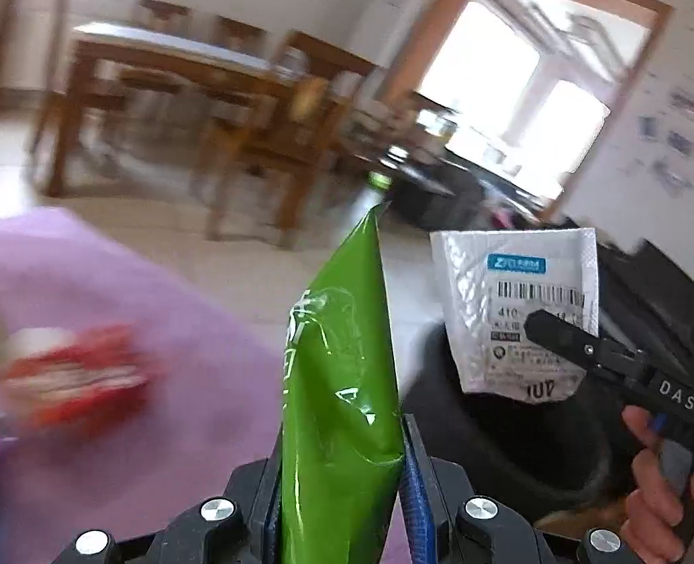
1. Could you estimate how far pixel (320, 221) is from the camera (feet)? Answer in JSON.
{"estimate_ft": 8.3}
2. Range to pixel (348, 298) (feet)? Answer in JSON.
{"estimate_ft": 0.4}
3. Estimate how far pixel (472, 262) lies from pixel (348, 298) in the physical scene. (Unit: feet) Answer in JSON.
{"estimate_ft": 0.6}
4. I'm wondering how far pixel (320, 221) is from pixel (405, 141). (Unit: feet) Answer in JSON.
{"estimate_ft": 2.8}
5. Pick the nearer of pixel (442, 13) and pixel (311, 178). Answer in JSON.
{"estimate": "pixel (311, 178)"}
6. I'd like the distance from the camera to pixel (41, 159). (Unit: feet) Answer in JSON.
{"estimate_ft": 5.7}
